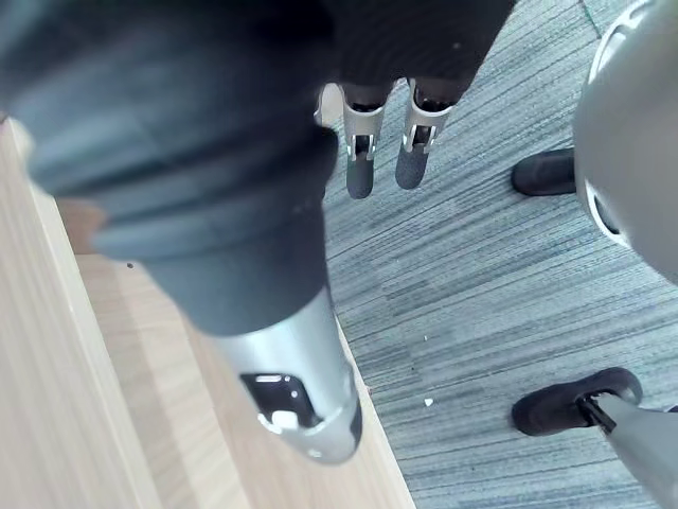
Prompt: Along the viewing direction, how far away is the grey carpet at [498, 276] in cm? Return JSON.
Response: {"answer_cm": 55.7}

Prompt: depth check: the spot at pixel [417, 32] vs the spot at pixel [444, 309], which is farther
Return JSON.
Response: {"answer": "spot at pixel [444, 309]"}

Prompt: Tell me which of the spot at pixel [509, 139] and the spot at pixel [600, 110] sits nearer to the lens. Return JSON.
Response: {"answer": "spot at pixel [600, 110]"}

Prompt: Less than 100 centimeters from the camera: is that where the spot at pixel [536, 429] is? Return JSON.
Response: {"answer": true}

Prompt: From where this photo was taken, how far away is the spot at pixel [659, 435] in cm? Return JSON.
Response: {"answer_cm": 32.7}

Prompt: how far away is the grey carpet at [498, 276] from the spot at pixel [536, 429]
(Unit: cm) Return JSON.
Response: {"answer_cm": 26.3}

